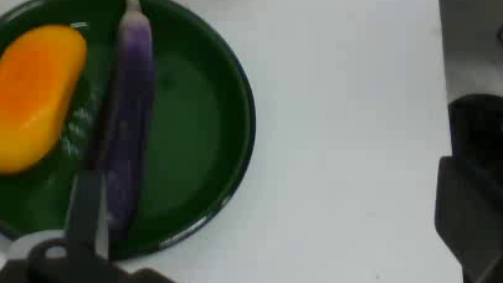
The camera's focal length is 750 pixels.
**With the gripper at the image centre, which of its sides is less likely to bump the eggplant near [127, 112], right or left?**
right

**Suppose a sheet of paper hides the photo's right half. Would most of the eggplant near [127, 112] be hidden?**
no

